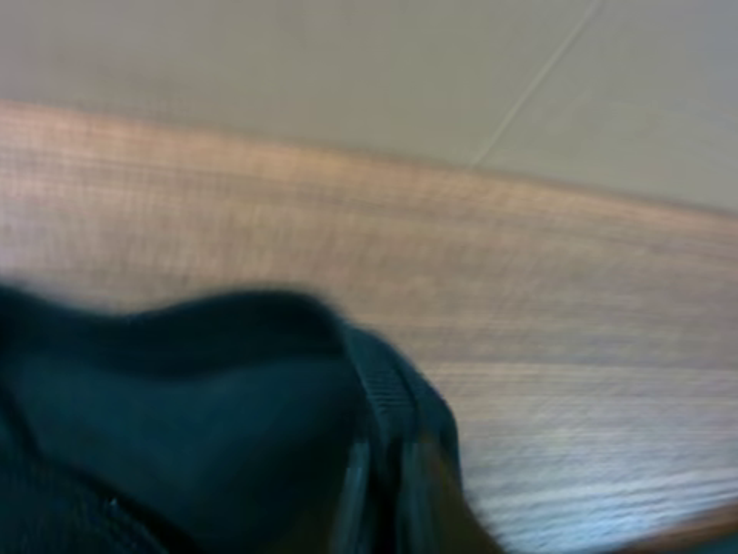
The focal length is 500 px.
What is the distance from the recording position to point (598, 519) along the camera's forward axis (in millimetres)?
156

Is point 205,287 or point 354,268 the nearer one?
point 205,287

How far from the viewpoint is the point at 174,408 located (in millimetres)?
138

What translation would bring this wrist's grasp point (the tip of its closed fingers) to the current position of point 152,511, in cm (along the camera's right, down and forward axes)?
(-5.6, 2.4, 2.9)

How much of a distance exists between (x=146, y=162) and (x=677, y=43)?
0.643 ft

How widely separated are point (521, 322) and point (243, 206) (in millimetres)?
112

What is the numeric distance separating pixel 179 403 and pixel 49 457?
31mm

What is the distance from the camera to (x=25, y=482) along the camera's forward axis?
119 mm

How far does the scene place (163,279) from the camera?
0.510 ft

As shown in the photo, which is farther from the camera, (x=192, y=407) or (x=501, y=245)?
(x=501, y=245)

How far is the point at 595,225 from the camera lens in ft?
0.773

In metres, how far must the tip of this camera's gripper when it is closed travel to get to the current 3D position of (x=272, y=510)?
0.053

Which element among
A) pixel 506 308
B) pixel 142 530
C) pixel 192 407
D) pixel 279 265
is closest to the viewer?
pixel 142 530

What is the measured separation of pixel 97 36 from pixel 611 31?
0.556ft

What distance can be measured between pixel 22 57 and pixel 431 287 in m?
0.153

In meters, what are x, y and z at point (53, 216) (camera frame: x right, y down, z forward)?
(-0.096, -0.019, 0.155)

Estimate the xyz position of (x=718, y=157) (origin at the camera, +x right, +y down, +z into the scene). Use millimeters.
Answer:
(175, -60, 240)

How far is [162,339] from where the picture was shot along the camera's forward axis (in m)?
0.146

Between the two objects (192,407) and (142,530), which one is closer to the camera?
(142,530)

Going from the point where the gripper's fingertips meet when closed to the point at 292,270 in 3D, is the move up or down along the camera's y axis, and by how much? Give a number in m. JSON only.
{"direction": "up", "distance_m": 0.036}

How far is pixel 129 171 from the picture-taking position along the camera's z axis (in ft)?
0.564

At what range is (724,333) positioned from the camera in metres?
0.223

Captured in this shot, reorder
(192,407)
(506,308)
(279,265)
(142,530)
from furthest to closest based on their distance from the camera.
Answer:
(506,308) > (279,265) > (192,407) > (142,530)

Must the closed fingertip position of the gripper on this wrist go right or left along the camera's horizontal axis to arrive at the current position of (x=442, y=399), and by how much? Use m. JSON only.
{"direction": "right", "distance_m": 0.021}

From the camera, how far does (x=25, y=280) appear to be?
143mm

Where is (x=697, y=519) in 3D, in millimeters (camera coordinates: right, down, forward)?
(114, 84, 166)
